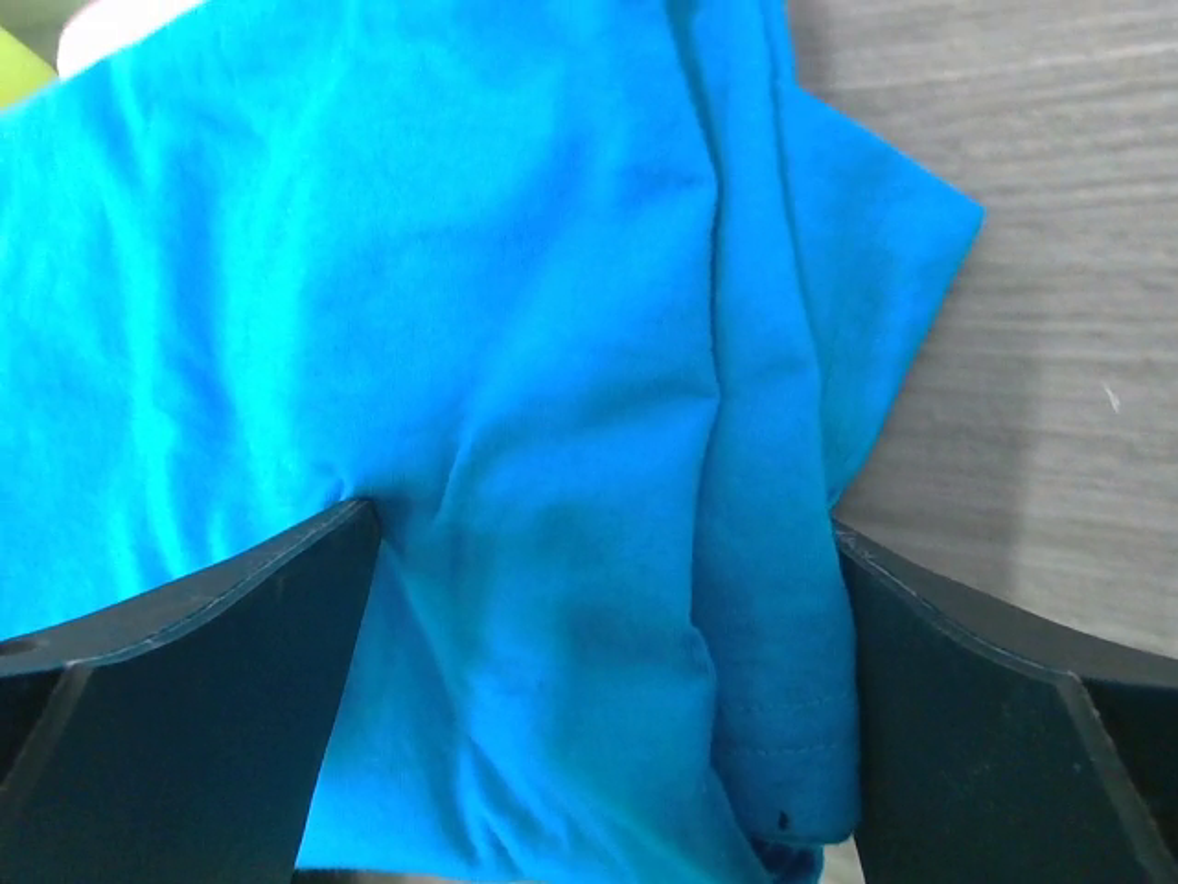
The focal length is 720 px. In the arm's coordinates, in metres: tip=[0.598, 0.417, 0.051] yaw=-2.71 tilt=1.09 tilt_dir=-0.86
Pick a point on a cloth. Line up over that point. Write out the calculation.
Cloth: pixel (542, 277)
Going straight down, the gripper lands at: (578, 528)
Error right in the picture ≈ 0.010 m (measured parallel to the ground, though from here the point appears left of the landing spot)
Error up in the picture ≈ 0.043 m
Picture right, in the arm's axes = (cos(yaw), sin(yaw)) = (cos(-2.71), sin(-2.71)) = (-0.908, -0.418)
Picture up, in the arm's axes = (-sin(yaw), cos(yaw)) = (0.418, -0.908)
Move = error right · picture right + error up · picture up = 0.010 · (-0.908, -0.418) + 0.043 · (0.418, -0.908) = (0.009, -0.043) m
Target = tip + move = (0.598, 0.417) + (0.009, -0.043) = (0.607, 0.374) m
Length of the move = √(0.009² + (-0.043)²) = 0.044 m
Lined up to begin with (within 0.02 m)? 0.044 ≥ 0.02, so no
